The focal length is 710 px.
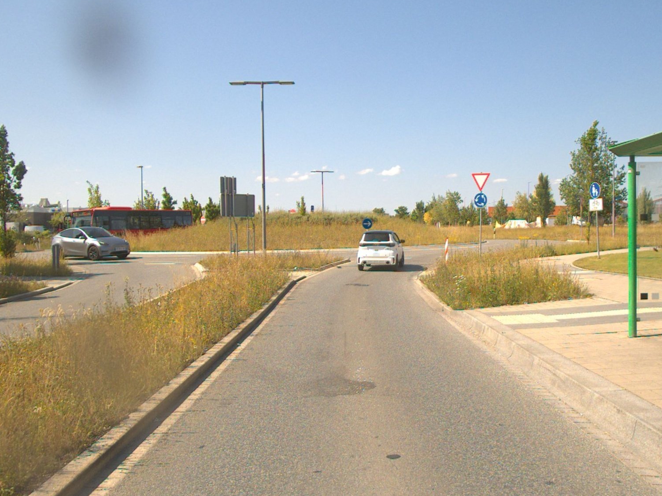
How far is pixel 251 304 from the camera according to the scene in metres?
14.6

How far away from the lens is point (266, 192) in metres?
28.6

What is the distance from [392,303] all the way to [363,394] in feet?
32.0

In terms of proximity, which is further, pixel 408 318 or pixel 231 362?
pixel 408 318

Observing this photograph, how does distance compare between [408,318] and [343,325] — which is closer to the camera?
[343,325]

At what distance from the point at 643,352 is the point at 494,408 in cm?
260

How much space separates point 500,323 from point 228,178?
1956cm

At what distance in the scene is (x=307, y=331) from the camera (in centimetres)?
1191

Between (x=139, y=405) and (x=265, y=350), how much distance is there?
3.95 metres

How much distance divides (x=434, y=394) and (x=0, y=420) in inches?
153

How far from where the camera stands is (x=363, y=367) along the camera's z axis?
8.56 metres

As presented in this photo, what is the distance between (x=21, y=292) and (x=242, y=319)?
1099 cm

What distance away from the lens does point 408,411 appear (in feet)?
21.0

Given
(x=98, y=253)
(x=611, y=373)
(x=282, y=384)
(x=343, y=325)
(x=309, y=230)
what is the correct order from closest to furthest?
(x=611, y=373) → (x=282, y=384) → (x=343, y=325) → (x=98, y=253) → (x=309, y=230)

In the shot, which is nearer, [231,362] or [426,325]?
[231,362]

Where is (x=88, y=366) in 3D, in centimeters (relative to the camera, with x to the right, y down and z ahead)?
(-220, 103, 658)

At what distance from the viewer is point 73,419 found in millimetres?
5040

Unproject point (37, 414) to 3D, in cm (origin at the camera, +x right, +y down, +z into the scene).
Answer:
(-224, 121, 556)

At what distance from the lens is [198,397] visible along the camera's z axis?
22.5 feet

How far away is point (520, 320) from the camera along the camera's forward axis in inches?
456

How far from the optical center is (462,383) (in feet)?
25.2

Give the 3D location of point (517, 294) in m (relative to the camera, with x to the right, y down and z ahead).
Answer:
(3.88, 0.92, 14.64)

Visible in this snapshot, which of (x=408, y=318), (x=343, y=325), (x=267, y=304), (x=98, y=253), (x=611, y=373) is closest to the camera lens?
(x=611, y=373)
